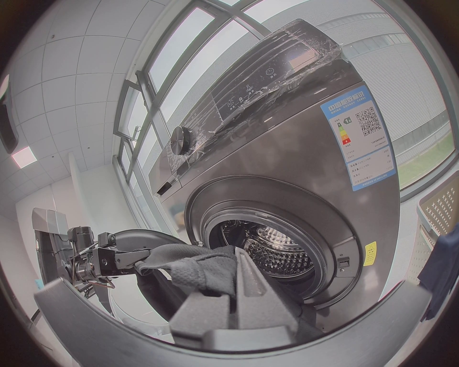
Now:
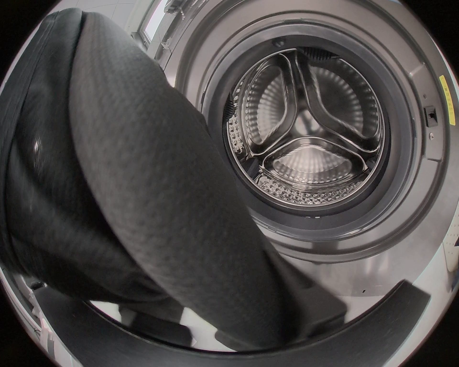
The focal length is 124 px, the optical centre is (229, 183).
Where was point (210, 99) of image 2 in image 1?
[211, 228]
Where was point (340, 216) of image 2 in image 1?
[291, 288]
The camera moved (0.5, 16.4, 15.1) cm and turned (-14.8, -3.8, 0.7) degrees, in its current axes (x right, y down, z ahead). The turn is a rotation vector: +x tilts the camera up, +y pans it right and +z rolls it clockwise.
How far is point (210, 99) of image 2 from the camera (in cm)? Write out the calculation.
Match in image 1: (211, 228)
Lens distortion: too large to triangulate
Depth ~ 16.7 cm
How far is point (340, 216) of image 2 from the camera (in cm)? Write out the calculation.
Match in image 1: (291, 288)
Lens distortion: too large to triangulate
Depth ~ 16.6 cm
